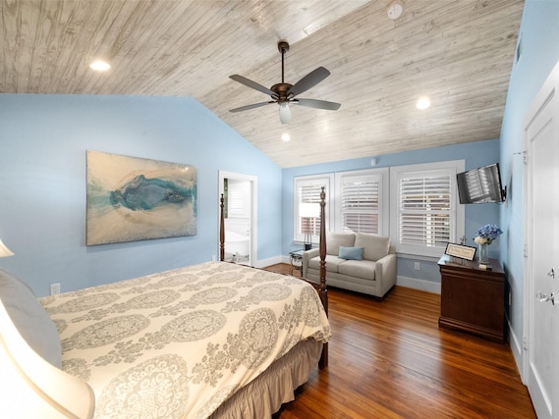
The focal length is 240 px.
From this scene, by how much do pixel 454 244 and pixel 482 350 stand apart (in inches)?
48.0

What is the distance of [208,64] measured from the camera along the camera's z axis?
288 centimetres

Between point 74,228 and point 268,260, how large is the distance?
11.9ft

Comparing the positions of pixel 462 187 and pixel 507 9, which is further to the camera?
pixel 462 187

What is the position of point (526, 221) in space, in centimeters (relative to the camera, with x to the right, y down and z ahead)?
(194, 9, 187)

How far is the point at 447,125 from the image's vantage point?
3.37 metres

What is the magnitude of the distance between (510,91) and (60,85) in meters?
4.82

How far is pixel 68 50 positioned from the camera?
2045 mm

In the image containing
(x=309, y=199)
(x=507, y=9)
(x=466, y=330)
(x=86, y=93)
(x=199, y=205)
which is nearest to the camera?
(x=507, y=9)

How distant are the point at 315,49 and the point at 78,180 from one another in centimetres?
326

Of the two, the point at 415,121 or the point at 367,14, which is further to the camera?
the point at 415,121

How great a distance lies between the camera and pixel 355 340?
2560mm

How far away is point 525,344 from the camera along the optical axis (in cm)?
188

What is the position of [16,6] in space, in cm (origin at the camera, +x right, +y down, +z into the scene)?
(-159, -123, 151)

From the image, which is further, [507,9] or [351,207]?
[351,207]

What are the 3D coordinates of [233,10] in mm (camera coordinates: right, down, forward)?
(-380, -1650, 2027)

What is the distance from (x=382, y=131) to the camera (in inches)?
151

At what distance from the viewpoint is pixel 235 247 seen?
5623 mm

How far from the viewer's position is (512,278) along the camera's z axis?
239cm

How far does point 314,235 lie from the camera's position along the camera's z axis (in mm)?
5541

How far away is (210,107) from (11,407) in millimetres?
4551

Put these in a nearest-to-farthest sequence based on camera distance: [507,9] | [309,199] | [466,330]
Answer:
[507,9] < [466,330] < [309,199]

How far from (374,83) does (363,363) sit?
3.08 meters
